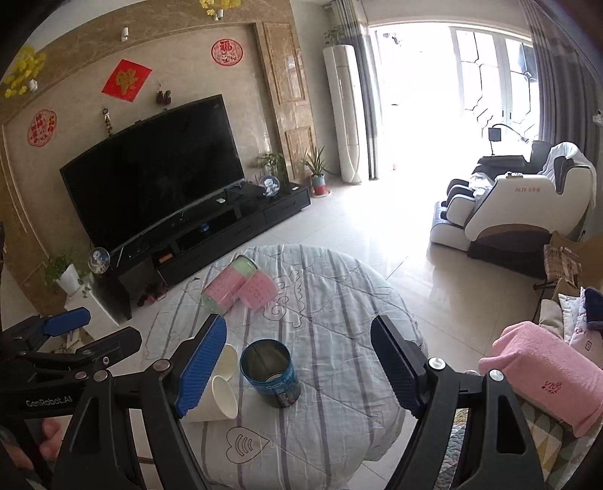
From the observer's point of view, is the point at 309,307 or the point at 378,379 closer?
the point at 378,379

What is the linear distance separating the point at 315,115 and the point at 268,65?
2.878ft

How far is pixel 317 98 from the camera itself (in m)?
2.274

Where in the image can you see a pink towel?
(547,373)

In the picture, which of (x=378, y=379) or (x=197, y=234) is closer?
(x=378, y=379)

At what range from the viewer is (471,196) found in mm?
1286

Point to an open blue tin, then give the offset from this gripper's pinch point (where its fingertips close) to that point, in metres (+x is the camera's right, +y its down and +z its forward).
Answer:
[270, 372], offset (-0.040, 0.132, 0.182)

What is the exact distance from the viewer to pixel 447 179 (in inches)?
93.06

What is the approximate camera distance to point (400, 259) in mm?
1578

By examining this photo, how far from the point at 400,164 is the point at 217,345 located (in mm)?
3564

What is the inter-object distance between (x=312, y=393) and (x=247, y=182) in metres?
2.181

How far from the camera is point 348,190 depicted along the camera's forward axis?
8.611ft

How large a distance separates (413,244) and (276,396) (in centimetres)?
171.6

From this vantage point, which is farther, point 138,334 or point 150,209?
point 150,209

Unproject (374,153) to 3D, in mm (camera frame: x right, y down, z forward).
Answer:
(971, -1325, 2617)

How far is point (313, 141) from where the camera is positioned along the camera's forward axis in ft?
8.054

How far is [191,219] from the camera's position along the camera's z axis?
68.85 inches

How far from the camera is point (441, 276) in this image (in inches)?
53.81

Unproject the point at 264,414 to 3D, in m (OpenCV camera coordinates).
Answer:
(-0.051, 0.243, 0.303)
